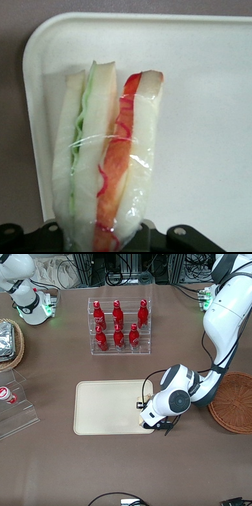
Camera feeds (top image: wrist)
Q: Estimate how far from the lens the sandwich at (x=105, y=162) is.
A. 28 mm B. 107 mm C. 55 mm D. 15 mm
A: B
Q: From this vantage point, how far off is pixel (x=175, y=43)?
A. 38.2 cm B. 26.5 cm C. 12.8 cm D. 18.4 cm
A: D
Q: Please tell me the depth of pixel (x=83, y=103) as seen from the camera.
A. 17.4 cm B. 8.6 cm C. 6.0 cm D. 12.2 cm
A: D
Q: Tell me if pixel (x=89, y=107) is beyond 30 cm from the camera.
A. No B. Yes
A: A
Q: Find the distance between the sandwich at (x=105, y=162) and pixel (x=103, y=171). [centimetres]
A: 0.4 cm
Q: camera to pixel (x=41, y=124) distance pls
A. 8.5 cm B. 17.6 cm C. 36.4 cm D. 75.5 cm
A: B
